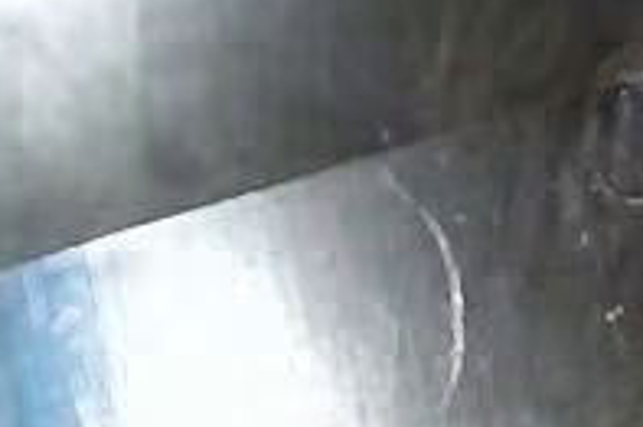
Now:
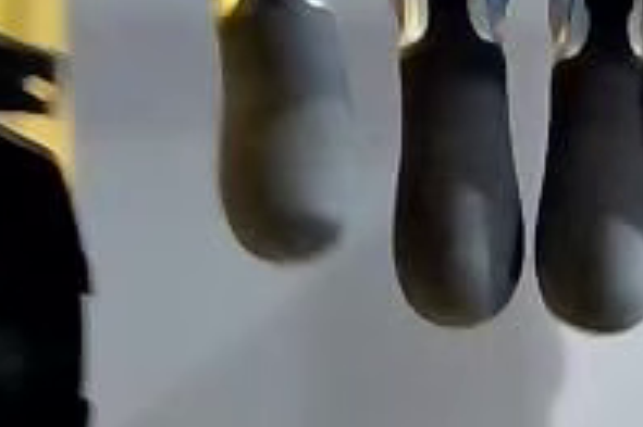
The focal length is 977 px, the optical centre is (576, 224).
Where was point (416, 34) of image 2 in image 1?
moved
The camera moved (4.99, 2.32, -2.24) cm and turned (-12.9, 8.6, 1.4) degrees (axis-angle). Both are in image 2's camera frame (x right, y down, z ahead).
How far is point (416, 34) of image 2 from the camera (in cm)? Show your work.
Same point in image 1: it moved, so can't triangulate
Estimated depth: about 14.5 cm
